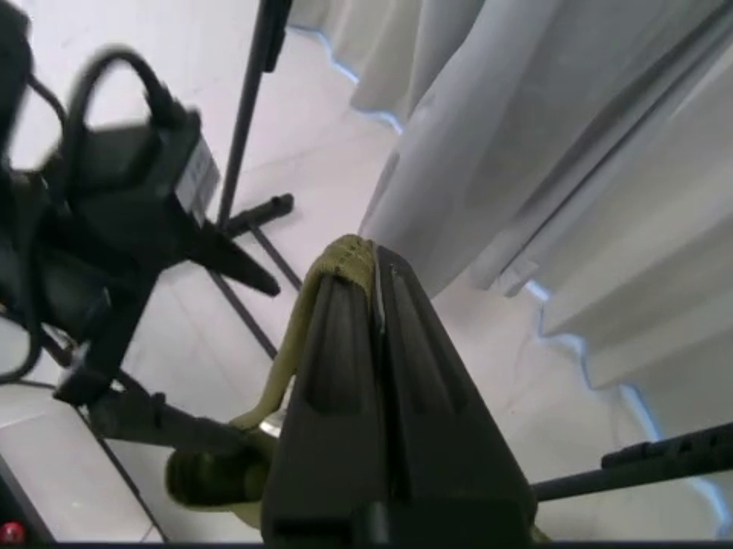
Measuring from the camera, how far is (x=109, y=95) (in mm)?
1178

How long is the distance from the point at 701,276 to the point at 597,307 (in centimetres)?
21.0

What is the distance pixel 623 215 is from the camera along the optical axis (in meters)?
1.110

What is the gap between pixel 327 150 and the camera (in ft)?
4.443

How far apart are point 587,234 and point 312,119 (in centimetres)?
77.3

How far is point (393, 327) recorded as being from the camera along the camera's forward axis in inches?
4.67

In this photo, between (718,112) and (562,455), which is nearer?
(718,112)

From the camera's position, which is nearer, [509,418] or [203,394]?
[203,394]

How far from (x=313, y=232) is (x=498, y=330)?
51.7 cm

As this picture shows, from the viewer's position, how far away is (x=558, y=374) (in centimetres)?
126.1

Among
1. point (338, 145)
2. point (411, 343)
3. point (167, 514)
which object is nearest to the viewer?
point (411, 343)

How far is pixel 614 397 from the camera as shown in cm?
128.8

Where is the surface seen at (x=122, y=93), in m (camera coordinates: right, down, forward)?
(-0.617, -0.459, 1.197)

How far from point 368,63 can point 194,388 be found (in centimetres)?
98.0

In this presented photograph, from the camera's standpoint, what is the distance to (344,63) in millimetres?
1525

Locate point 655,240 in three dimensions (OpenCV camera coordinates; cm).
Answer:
(58.9, -7.0, 106.1)

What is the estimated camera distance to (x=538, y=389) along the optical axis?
121.8 centimetres

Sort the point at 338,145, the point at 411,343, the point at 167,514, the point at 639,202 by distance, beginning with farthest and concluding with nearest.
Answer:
1. the point at 338,145
2. the point at 639,202
3. the point at 167,514
4. the point at 411,343

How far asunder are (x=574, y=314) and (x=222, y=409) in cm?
82.9

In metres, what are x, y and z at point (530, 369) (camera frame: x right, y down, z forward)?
(0.394, 0.232, 1.237)

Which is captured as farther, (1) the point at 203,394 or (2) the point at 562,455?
(2) the point at 562,455

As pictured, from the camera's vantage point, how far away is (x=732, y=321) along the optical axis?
100.0cm

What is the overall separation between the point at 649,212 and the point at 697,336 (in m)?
0.267
